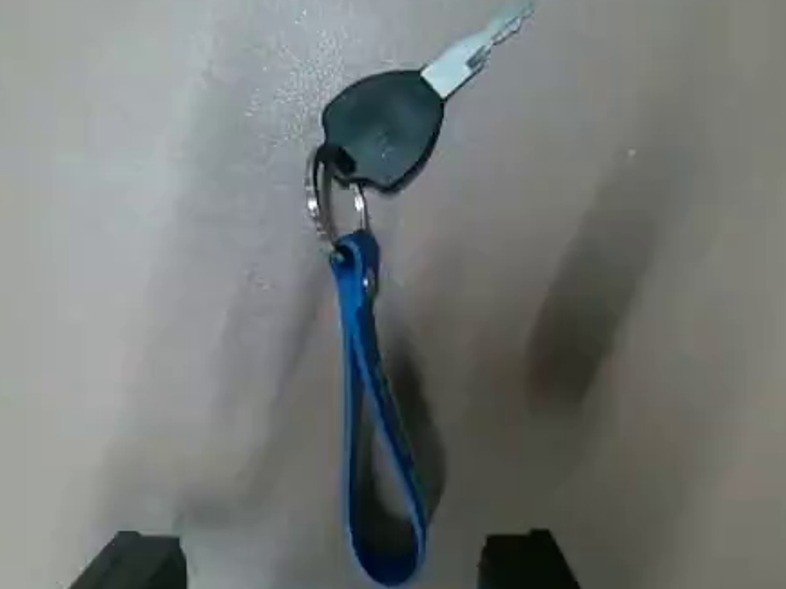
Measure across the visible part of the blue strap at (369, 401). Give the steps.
True size ≈ 9.8 cm
Edge pixels: (346, 236), (396, 586)
Size in pixels = √((396 − 346)² + (586 − 236)²) = 354 px
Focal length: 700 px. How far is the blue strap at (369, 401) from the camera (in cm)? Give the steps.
Distance from the camera = focal length × true size / size in pixels = 700 × 9.8 / 354 = 19.4 cm
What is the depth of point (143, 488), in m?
0.199
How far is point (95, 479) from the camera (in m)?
0.198
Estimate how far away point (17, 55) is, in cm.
17.8
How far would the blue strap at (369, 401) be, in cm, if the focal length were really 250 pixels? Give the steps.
Distance from the camera = focal length × true size / size in pixels = 250 × 9.8 / 354 = 6.9 cm
